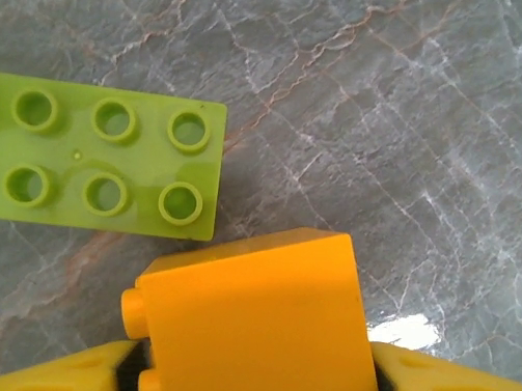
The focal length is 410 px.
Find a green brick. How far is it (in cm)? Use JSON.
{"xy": [22, 147], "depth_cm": 8.7}
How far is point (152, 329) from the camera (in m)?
0.069
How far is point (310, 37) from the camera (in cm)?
10.4
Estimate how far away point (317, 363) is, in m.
0.072
